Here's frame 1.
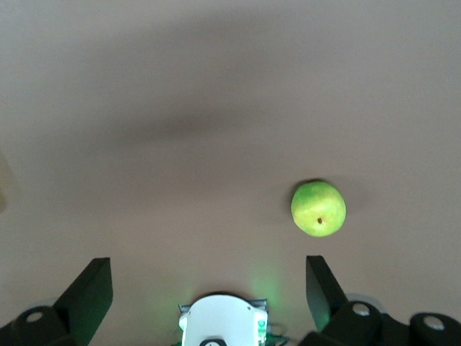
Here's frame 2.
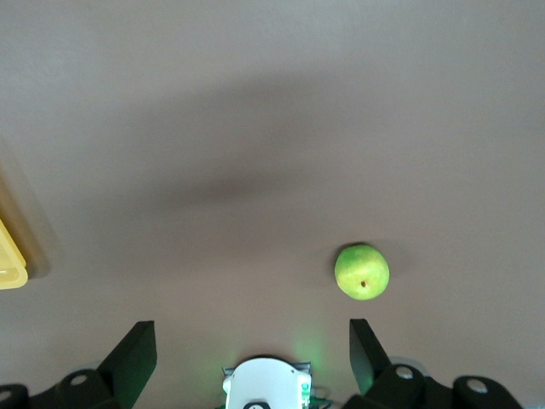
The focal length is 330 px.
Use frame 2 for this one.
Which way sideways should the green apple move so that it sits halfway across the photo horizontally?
left
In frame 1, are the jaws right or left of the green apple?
left
